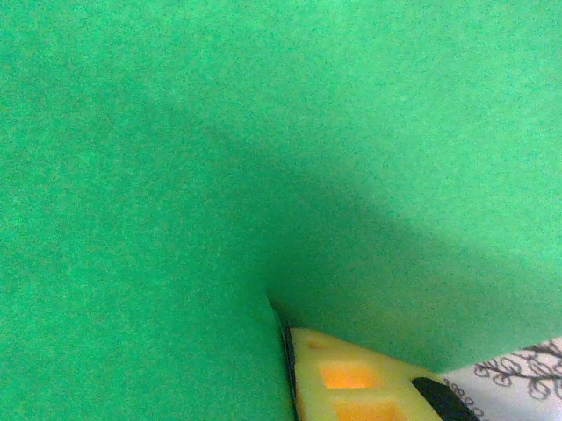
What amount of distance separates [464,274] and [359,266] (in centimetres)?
1.6

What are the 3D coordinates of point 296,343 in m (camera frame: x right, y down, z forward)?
(0.003, 0.030, 0.076)

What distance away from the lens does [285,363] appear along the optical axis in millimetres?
68

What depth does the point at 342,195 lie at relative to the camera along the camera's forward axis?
0.168ft

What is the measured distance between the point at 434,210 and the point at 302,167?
0.063 feet

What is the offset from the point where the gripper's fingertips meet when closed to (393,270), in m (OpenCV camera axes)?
(0.017, -0.026, -0.037)

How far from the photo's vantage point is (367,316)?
0.065m

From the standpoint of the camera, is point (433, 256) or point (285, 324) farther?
point (285, 324)

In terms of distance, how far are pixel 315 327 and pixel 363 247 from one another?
0.094ft

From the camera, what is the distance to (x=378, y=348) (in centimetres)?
7.0

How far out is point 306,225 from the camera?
2.27 inches

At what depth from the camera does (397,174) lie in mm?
46

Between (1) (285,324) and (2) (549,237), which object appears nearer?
(2) (549,237)

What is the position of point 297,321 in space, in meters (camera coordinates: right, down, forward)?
(0.003, 0.025, 0.076)

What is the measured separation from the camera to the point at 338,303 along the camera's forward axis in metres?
0.067

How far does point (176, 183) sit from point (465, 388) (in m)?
0.061

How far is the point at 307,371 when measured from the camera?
0.215ft

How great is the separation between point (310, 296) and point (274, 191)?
26 mm

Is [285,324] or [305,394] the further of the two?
[285,324]

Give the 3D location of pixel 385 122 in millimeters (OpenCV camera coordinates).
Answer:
(13, -11, 42)

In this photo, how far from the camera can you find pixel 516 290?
46mm

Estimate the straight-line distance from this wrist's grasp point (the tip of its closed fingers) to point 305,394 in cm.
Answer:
3.6
